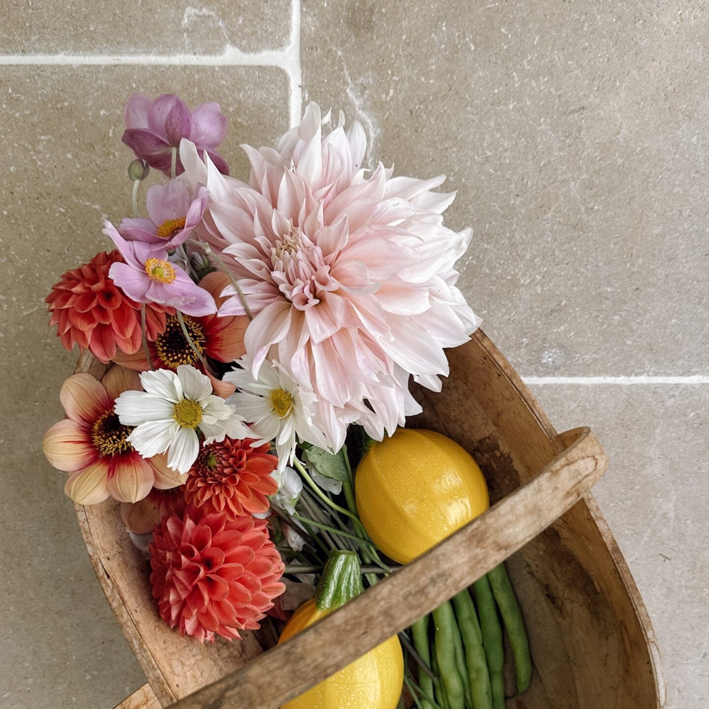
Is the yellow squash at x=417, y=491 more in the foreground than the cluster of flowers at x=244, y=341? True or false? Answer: False
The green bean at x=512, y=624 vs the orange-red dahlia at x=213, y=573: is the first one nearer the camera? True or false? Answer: False
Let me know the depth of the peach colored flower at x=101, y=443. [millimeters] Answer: 557
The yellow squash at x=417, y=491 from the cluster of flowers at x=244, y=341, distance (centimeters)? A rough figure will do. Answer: 18
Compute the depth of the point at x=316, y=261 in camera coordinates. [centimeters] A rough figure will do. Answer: 53
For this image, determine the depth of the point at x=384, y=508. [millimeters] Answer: 640
